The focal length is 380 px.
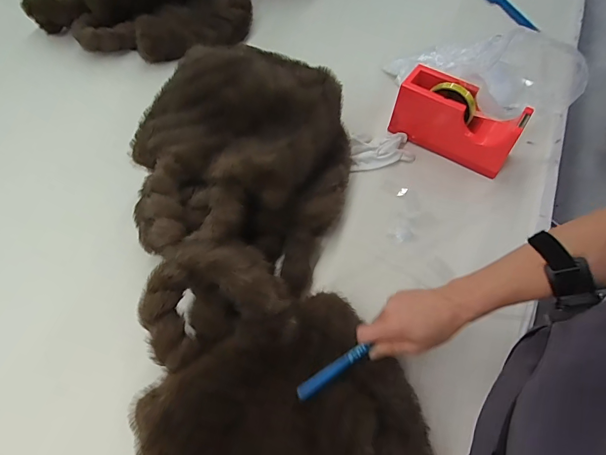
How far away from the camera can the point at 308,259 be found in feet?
1.77

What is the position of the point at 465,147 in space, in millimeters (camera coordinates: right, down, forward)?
(264, -130, 614)

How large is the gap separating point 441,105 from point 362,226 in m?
0.23

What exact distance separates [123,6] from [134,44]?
3.13 inches

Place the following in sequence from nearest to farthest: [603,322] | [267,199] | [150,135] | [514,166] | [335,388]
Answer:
1. [603,322]
2. [335,388]
3. [267,199]
4. [150,135]
5. [514,166]

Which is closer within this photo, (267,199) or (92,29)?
(267,199)

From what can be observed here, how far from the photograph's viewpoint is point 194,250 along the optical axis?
0.45 meters

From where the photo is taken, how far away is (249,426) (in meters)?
0.39

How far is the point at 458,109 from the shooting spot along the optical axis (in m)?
0.58

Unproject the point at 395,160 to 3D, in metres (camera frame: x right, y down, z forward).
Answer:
(0.159, -0.114, 0.647)

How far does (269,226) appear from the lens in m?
0.54

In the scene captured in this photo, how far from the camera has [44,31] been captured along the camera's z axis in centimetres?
83.6

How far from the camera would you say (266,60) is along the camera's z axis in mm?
568

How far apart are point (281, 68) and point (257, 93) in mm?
56

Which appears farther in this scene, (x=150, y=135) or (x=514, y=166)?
(x=514, y=166)

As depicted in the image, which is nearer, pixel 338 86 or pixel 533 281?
pixel 533 281

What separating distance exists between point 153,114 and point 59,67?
1.353 feet

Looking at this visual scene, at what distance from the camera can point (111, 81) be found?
796 mm

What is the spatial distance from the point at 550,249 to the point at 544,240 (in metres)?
0.01

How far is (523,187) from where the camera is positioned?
2.034 feet

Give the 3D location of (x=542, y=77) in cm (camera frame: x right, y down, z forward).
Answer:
(42.6, -26.6, 67.0)

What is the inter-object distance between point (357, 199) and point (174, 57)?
492mm

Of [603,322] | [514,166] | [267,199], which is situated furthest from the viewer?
[514,166]
